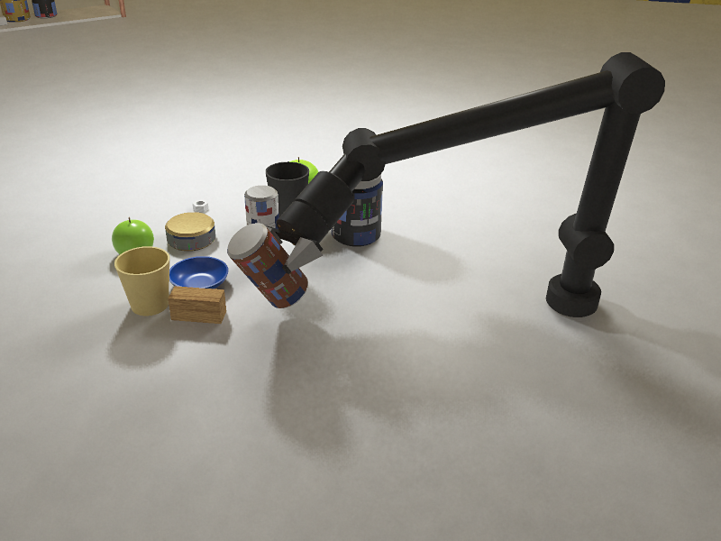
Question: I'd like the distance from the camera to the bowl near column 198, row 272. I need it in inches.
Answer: 45.8 inches

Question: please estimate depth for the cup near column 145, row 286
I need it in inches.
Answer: 40.6 inches

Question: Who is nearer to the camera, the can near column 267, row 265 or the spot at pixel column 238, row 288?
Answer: the can near column 267, row 265

